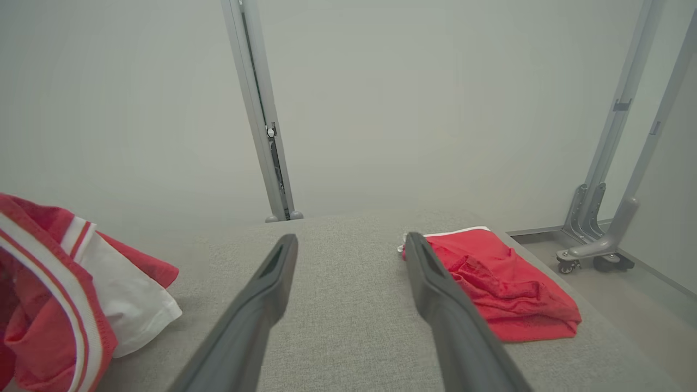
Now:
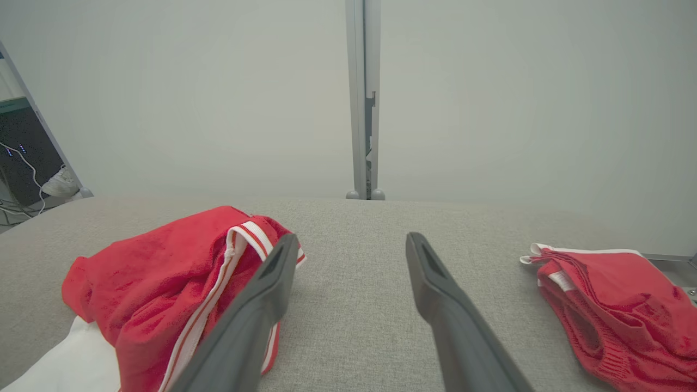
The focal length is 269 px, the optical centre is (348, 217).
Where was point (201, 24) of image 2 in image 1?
[86, 72]
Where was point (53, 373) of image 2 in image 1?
out of view
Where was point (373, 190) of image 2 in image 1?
[291, 212]
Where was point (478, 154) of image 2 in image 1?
[377, 168]
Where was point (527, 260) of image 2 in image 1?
[401, 248]
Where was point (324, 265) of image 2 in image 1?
[227, 287]
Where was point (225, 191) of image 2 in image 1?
[134, 237]
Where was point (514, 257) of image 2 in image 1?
[394, 249]
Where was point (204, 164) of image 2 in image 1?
[106, 212]
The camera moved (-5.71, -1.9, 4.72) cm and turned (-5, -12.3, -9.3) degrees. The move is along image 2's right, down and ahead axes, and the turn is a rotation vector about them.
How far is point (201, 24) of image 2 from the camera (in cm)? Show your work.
In image 1: (86, 72)
Lens distortion: too large to triangulate
Depth by eye ~ 60.4 cm
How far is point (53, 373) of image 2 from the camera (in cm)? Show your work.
In image 1: out of view, so can't triangulate
Depth by eye ~ 21.9 cm
